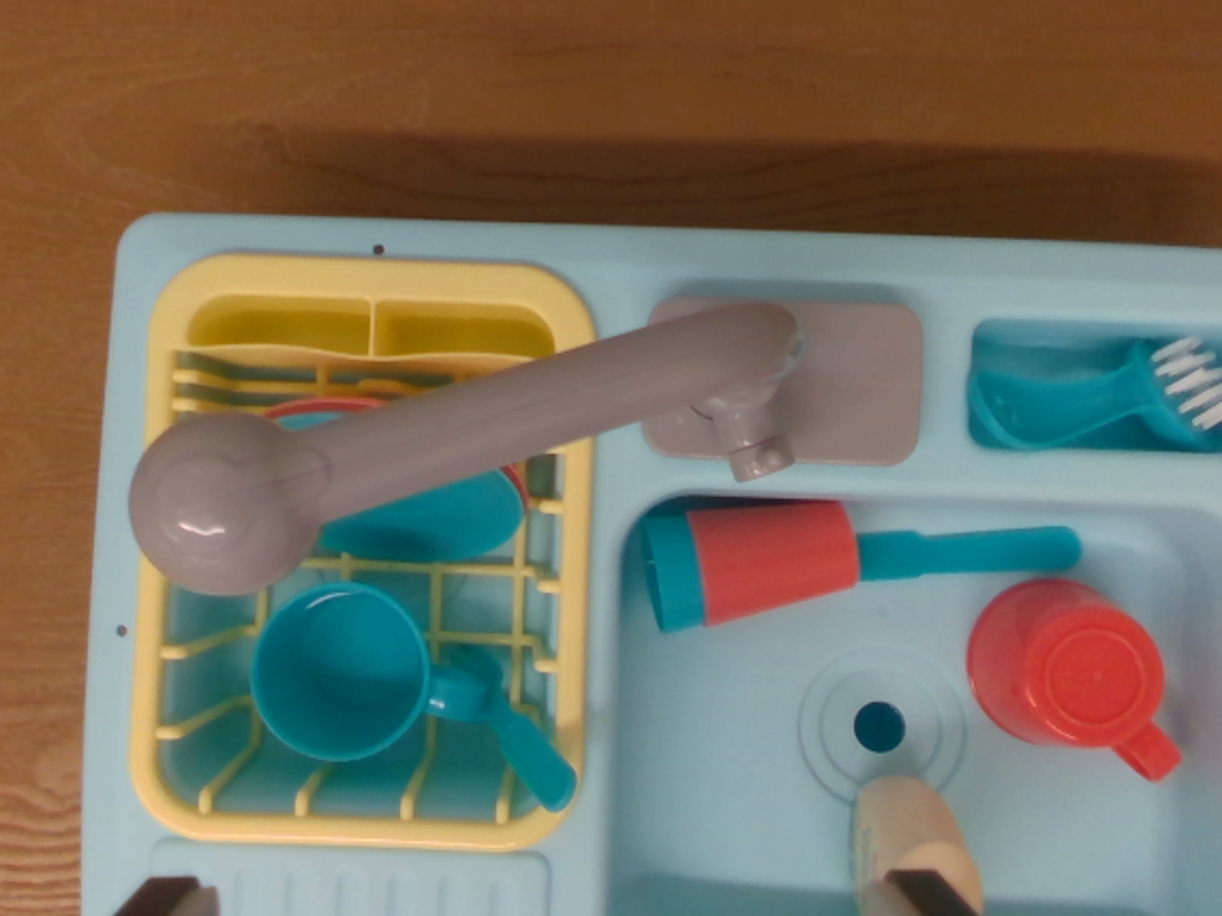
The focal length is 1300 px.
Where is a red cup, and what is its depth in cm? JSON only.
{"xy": [1066, 673], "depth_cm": 42.5}
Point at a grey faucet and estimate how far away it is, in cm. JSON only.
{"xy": [234, 491], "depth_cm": 22.0}
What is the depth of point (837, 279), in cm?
40.8
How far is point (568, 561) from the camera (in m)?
0.406
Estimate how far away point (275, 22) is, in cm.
52.9
